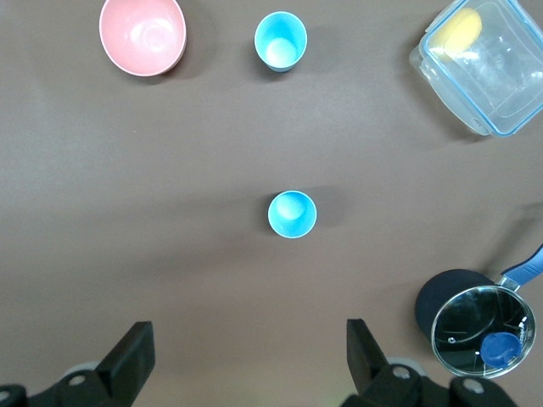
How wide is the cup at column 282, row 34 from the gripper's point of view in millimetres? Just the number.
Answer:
80
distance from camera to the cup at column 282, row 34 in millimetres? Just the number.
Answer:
519
